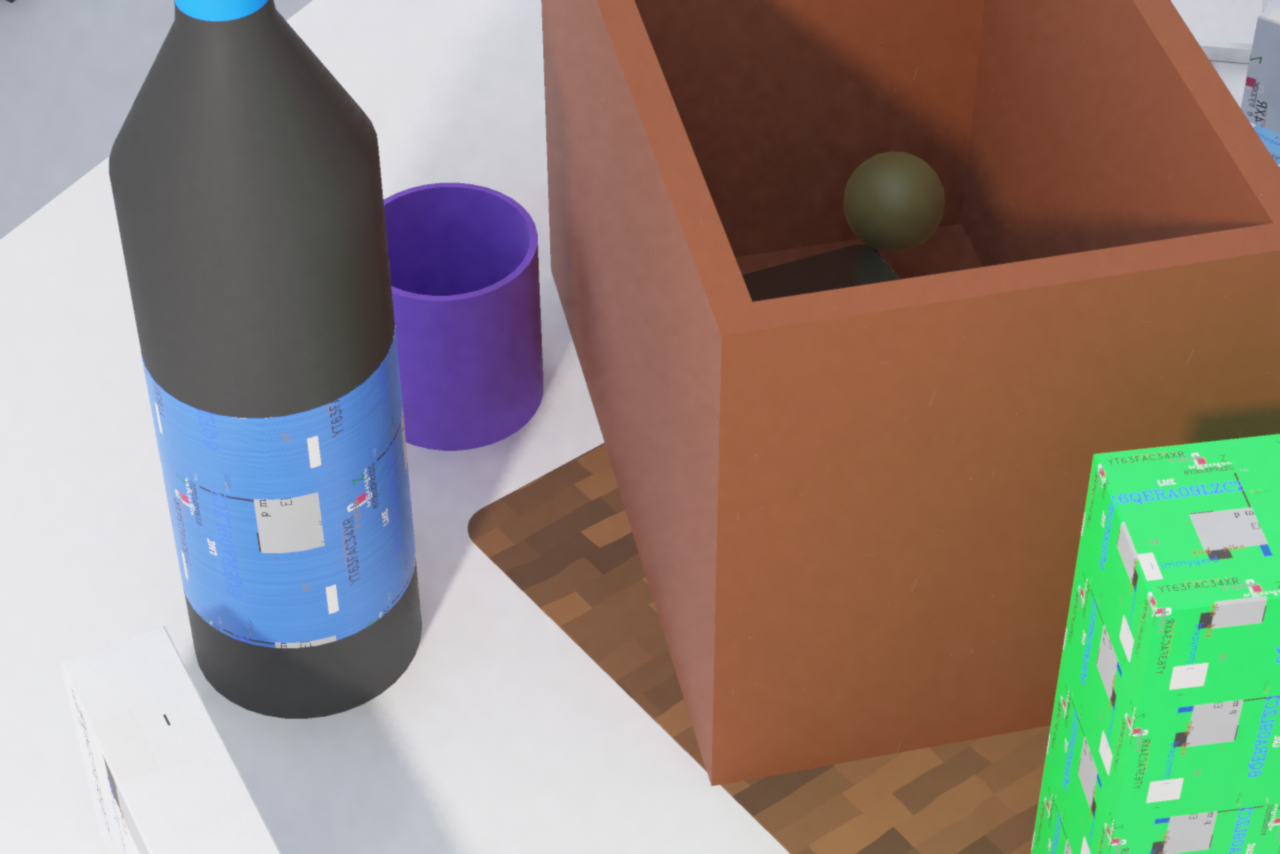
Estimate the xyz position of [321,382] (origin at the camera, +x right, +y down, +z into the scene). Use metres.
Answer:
(-0.106, -0.015, 0.885)

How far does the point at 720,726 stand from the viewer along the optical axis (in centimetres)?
94.6

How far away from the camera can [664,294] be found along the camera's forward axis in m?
0.905

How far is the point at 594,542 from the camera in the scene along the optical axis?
1.059 metres

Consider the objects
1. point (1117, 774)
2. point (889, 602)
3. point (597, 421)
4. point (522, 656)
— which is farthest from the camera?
point (597, 421)

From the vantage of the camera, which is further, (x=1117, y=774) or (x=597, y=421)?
(x=597, y=421)

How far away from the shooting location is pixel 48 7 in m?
2.762

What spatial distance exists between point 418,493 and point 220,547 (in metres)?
0.156

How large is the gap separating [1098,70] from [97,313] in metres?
0.452

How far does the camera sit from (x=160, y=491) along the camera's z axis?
1.083m

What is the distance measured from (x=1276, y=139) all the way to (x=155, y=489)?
51.9cm

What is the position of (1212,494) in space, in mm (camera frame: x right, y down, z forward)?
(168, 20, 779)

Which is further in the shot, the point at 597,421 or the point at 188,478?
the point at 597,421

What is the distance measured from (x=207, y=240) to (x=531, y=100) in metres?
0.458

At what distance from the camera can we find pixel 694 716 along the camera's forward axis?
982mm

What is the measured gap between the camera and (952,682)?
3.145 feet

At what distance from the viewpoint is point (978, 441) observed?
875 mm
